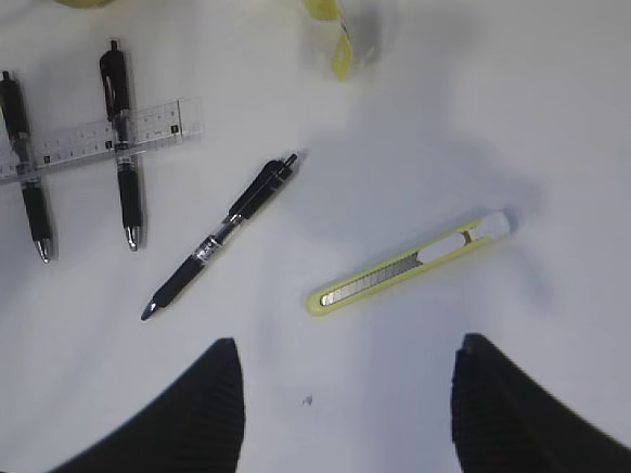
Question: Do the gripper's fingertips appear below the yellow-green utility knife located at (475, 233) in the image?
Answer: Yes.

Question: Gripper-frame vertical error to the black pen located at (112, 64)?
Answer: 30 mm up.

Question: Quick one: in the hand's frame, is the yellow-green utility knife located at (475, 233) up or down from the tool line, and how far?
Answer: 46 mm down.

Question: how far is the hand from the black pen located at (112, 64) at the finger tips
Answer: Approximately 328 mm.

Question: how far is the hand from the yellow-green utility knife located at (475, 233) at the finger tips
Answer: Approximately 190 mm.

